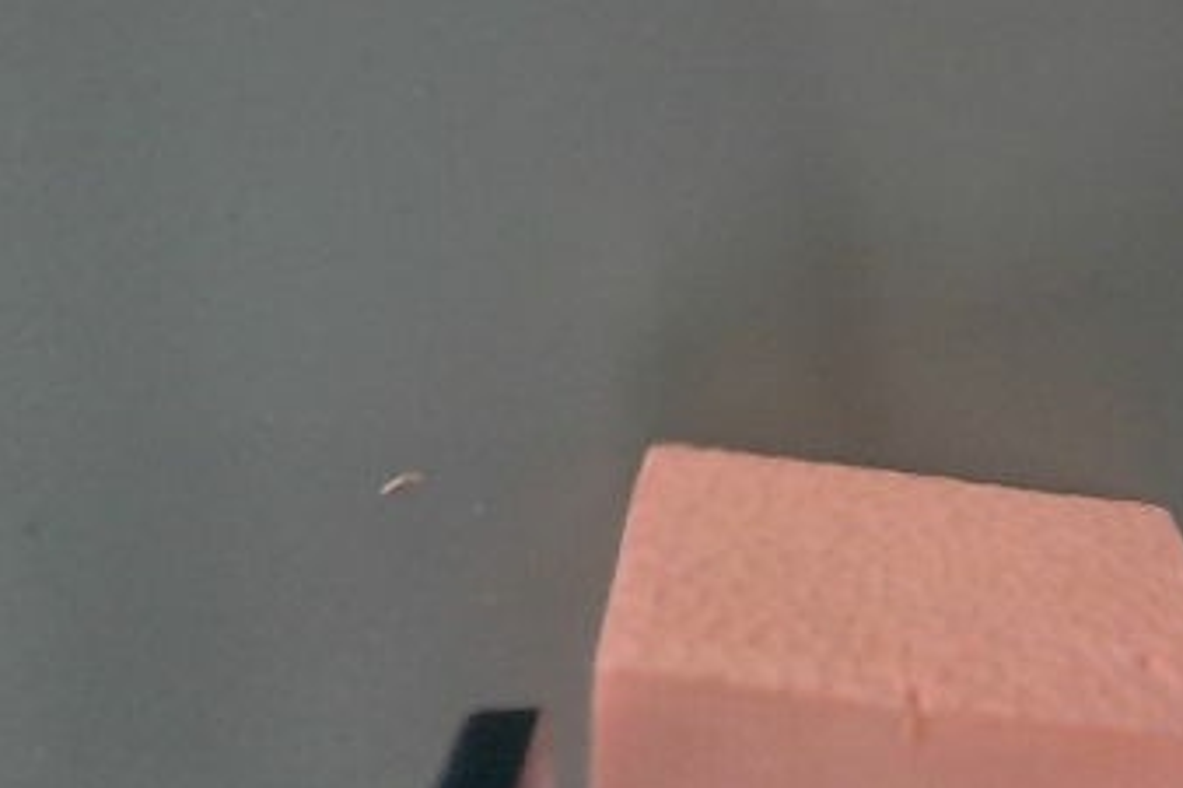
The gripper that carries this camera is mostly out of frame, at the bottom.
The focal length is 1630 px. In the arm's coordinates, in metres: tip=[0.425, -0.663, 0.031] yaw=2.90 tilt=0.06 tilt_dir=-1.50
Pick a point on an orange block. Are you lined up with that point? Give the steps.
Orange block: pixel (943, 744)
Going straight down, the gripper lands at: (905, 777)
Error right in the picture ≈ 0.002 m
Error up in the picture ≈ 0.015 m
Picture right, in the arm's axes = (cos(yaw), sin(yaw)) = (cos(2.90), sin(2.90)) = (-0.971, 0.239)
Picture up, in the arm's axes = (-sin(yaw), cos(yaw)) = (-0.239, -0.971)
Move = error right × picture right + error up × picture up = 0.002 × (-0.971, 0.239) + 0.015 × (-0.239, -0.971) = (-0.006, -0.014) m
Target = tip + move = (0.425, -0.663) + (-0.006, -0.014) = (0.419, -0.677) m
Length of the move = √((-0.006)² + (-0.014)²) = 0.015 m
Lined up (within 0.02 m)? 0.015 < 0.02, so yes
